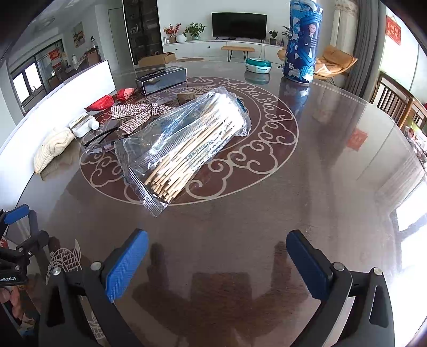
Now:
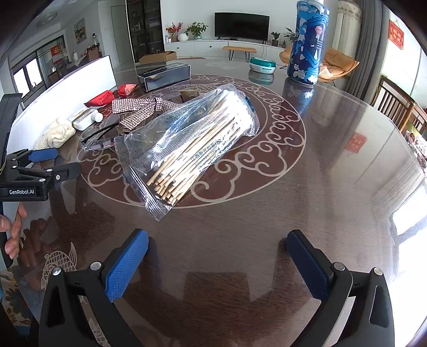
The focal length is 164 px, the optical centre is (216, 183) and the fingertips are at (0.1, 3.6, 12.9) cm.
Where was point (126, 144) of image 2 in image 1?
[125, 147]
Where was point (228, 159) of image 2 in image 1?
[221, 158]
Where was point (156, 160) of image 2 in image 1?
[152, 161]
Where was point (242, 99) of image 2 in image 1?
[234, 100]
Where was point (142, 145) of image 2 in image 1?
[140, 148]
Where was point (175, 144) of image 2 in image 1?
[170, 146]
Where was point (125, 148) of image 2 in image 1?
[124, 151]
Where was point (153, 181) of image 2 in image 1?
[150, 181]
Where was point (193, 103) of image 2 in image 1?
[186, 107]
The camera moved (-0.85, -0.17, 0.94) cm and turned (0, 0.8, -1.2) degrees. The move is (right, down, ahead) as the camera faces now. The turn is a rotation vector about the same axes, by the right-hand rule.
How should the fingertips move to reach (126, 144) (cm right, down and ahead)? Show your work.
Match in image 1: (125, 147)
Lens distortion: too large to triangulate
Depth ≈ 11.2 cm
Right of the camera ≈ -7.0 cm
Down from the camera ≈ -3.0 cm
From the fingertips = (right, down, depth) - fingertips = (-7.0, -3.0, 11.2) - (0.1, 3.6, 12.9) = (-7.1, -6.6, -1.7) cm
Between the fingers? no
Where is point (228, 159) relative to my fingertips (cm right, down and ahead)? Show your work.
Match in image 1: (221, 158)
Lens distortion: small
With the camera's turn undone = (221, 158) rotated by (0, -0.8, 1.2) degrees = (219, 158)
Shift in x = 219 - 228 = -9 px, too small to triangulate
Depth ≈ 16.0 cm
Right of the camera = (x - centre x) * depth / focal length = (228 - 216) * 16.0 / 164 = 1.2 cm
Down from the camera = (y - centre y) * depth / focal length = (159 - 183) * 16.0 / 164 = -2.3 cm
From the fingertips = (right, down, depth) - fingertips = (1.2, -2.3, 16.0) - (0.1, 3.6, 12.9) = (1.1, -5.9, 3.1) cm
Between the fingers? no
